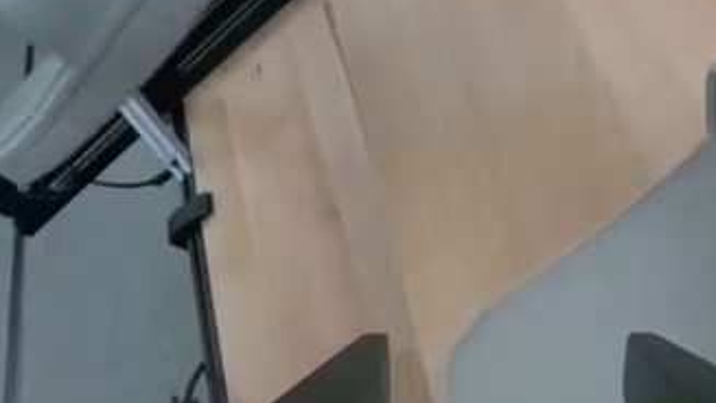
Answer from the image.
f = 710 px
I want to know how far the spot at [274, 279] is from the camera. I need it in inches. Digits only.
23.7
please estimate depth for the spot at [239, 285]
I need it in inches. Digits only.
24.8
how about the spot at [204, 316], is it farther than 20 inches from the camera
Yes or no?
Yes.
